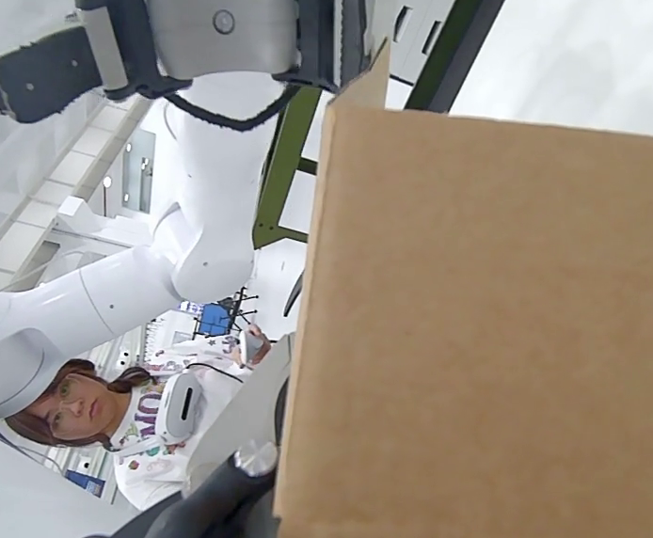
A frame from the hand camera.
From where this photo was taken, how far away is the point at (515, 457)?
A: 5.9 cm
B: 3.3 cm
A
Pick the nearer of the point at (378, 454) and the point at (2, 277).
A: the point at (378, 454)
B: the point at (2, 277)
A
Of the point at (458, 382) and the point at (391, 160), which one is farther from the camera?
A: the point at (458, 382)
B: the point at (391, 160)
B
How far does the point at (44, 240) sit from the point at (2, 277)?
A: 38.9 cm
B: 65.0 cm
B
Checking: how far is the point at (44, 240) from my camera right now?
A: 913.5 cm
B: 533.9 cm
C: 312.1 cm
B
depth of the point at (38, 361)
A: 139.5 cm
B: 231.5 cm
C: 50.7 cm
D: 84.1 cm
C
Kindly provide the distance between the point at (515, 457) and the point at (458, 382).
1.3 cm.
